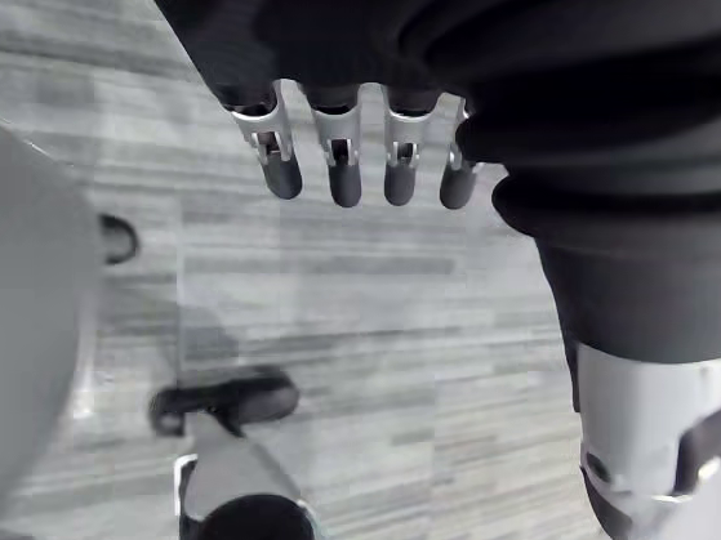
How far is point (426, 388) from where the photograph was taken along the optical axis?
0.729 m

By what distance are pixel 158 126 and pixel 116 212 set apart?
12.0 cm

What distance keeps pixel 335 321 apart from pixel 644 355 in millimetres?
582

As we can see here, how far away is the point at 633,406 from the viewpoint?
8.3cm

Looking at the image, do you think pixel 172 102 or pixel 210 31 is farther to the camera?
pixel 172 102

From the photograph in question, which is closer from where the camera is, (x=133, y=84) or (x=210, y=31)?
(x=210, y=31)

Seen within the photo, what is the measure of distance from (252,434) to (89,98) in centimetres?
50.1

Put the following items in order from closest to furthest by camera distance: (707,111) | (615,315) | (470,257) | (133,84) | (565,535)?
(707,111) < (615,315) < (133,84) < (470,257) < (565,535)

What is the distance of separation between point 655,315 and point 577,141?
1.35 inches

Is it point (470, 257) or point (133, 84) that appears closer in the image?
point (133, 84)

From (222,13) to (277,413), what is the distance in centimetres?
59.6

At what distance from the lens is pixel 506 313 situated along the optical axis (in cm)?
79.0

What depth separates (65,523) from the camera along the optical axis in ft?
1.700

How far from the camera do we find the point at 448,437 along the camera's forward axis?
2.501 feet

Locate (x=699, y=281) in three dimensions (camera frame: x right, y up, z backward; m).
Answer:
(0.051, -0.002, -0.057)

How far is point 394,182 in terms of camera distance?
0.177 metres

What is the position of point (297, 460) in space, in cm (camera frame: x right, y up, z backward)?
(-10.3, -31.5, -64.0)

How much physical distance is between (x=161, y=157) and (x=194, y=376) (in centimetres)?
30.2

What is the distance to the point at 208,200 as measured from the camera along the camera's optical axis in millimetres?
549

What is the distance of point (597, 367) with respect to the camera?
0.276 ft

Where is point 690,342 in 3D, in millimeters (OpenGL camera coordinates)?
(58, -13, -66)

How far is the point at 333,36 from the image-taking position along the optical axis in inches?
3.11

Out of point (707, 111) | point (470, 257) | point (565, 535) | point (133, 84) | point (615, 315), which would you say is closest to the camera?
point (707, 111)
